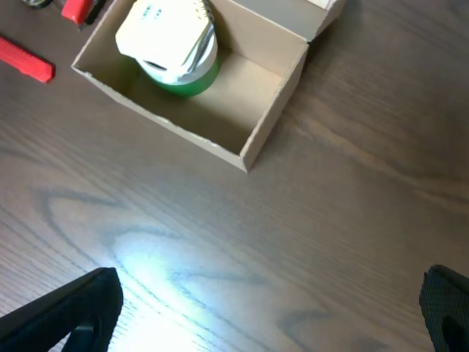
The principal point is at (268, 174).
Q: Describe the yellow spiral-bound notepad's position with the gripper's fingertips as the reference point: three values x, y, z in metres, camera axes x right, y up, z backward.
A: -0.100, 0.182, -0.215
